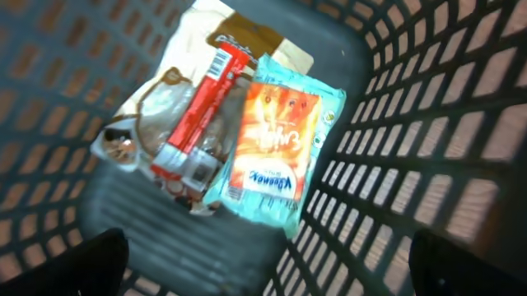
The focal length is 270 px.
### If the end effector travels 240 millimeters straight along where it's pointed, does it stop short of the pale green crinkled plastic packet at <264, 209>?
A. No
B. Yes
A.

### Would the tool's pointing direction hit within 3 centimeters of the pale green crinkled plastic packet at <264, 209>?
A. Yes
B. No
B.

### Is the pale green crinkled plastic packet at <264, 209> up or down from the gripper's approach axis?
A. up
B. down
B.

